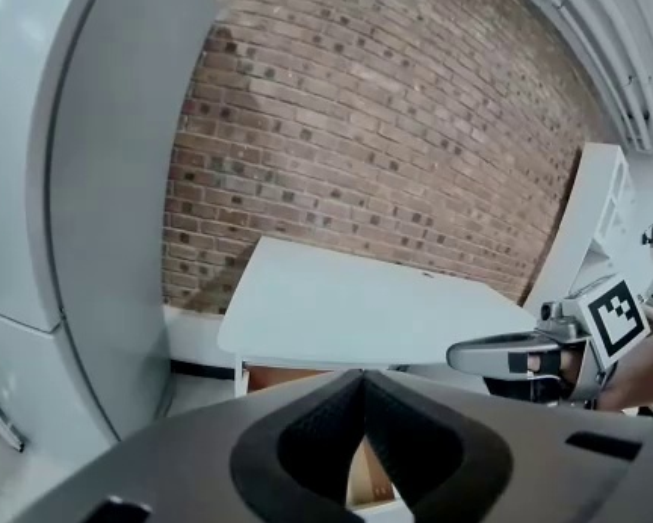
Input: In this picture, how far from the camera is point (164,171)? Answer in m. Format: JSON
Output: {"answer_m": 0.655}
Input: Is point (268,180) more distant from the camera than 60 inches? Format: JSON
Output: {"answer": false}
